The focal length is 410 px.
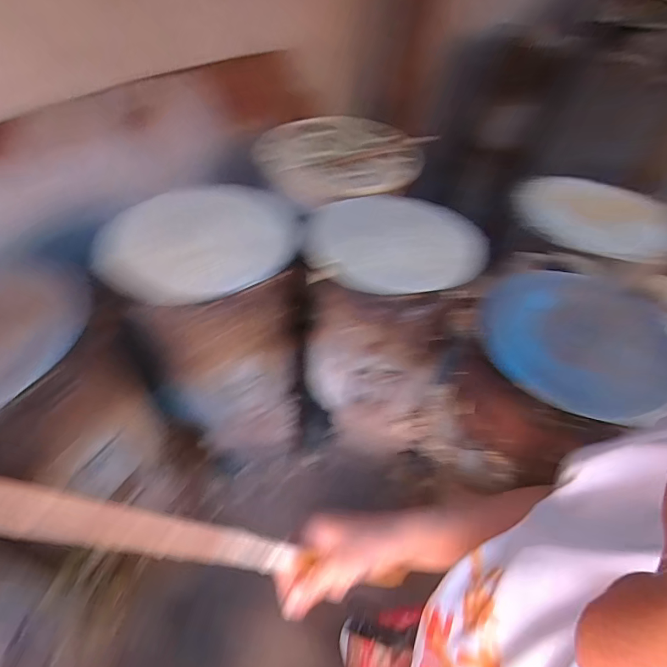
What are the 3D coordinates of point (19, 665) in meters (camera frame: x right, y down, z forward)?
(-0.537, 0.567, 0.708)

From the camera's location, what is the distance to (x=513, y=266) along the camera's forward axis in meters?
1.206

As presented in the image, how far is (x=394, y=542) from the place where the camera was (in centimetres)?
38.8

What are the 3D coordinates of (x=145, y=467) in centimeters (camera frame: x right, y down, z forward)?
(-44.0, 31.4, 97.1)

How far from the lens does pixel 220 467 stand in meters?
1.325

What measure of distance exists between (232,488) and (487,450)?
84.4 centimetres

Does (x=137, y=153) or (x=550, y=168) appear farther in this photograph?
(x=550, y=168)

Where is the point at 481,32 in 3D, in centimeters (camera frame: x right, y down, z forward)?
(56.5, -115.5, 158.6)

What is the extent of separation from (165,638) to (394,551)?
1084mm

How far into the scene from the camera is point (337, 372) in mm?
1089

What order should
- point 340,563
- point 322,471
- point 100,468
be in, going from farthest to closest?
point 322,471, point 100,468, point 340,563

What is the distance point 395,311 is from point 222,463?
825mm

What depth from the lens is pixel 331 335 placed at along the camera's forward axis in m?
0.999

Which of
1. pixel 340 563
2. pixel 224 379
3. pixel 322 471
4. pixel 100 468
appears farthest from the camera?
pixel 322 471

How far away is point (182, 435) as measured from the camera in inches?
54.85

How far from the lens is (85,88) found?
1.028 meters

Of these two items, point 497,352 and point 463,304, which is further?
point 463,304

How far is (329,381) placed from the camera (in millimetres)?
1132

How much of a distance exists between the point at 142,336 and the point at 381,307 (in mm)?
519

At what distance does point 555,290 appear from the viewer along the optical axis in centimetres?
85.4

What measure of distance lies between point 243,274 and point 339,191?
41.1cm

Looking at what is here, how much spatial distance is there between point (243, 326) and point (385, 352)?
33.1 centimetres

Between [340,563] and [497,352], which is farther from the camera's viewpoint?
[497,352]
